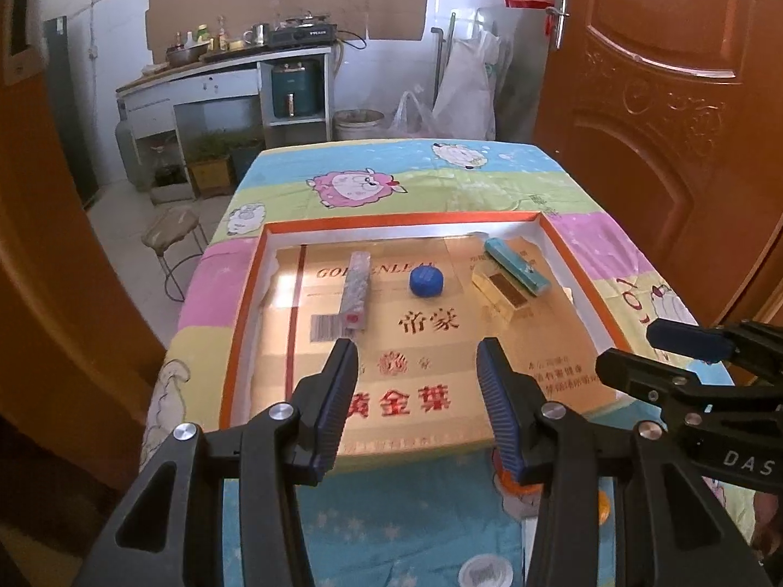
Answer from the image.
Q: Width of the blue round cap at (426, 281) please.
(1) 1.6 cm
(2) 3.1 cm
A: 2
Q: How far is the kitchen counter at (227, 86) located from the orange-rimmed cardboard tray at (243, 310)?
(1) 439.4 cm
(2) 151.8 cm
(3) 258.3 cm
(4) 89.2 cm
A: 2
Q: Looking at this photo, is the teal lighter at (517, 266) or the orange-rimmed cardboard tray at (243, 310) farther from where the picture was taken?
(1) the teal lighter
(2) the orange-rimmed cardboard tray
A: 1
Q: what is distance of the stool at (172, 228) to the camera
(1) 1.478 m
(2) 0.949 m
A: 2
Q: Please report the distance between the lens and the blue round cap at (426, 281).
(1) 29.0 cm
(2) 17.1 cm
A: 1
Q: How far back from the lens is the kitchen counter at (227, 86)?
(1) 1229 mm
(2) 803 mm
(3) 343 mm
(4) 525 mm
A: 1
